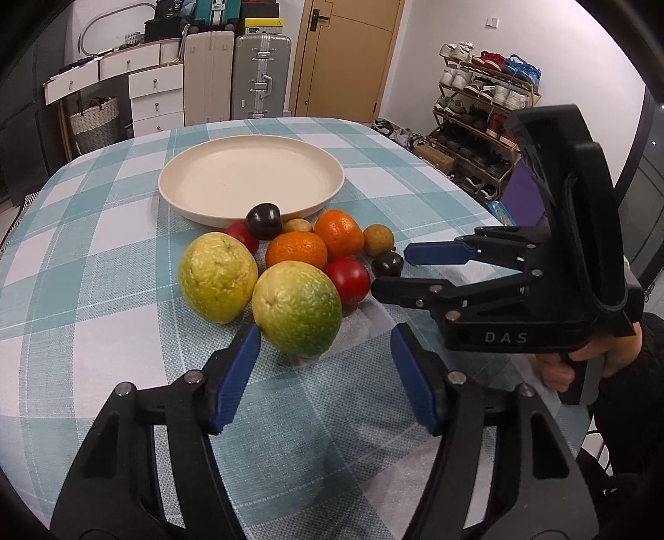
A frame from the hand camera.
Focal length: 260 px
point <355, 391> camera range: 157 mm.
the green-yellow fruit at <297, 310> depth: 135 mm.
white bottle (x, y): No white bottle in view.
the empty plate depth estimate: 321 mm.
